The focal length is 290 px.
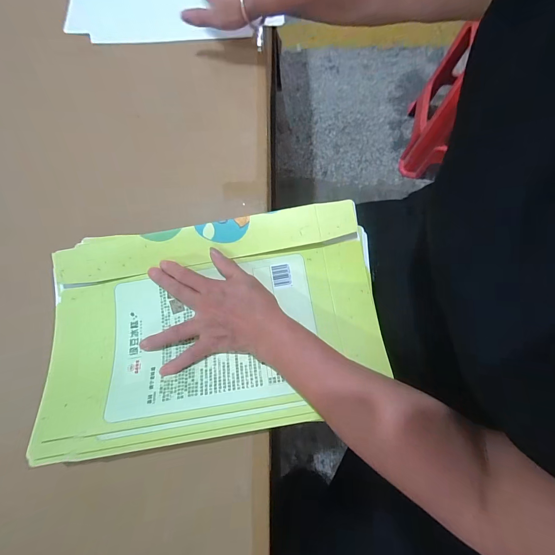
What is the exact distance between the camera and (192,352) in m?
0.325

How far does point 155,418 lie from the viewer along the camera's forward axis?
0.990 feet

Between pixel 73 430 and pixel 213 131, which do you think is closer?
pixel 73 430

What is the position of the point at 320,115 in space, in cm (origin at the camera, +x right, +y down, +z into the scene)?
(18.4, -69.8, 123.8)

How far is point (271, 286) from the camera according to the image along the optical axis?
359mm

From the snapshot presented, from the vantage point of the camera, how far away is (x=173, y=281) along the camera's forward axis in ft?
1.131

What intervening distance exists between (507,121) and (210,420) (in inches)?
14.39

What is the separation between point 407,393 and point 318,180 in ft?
3.360

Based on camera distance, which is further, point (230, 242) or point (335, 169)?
point (335, 169)

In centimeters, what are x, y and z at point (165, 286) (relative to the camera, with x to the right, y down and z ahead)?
(-13.6, 1.1, 34.9)

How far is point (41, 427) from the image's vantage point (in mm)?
299

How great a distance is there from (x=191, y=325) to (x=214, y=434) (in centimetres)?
11.8

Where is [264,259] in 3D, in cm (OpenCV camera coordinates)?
(-1.6, -2.3, 36.0)

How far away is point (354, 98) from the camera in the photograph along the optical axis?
1.256 m

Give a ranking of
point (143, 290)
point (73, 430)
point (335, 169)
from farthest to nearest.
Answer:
point (335, 169), point (143, 290), point (73, 430)

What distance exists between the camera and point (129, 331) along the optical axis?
35.0cm

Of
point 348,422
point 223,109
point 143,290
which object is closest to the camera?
point 348,422

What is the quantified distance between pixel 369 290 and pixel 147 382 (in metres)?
0.281

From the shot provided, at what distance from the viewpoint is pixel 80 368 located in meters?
0.332

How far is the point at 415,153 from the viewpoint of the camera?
1082mm

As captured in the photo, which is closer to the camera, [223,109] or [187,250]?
[187,250]

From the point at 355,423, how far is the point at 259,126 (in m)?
0.409

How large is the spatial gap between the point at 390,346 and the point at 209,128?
41.5 cm
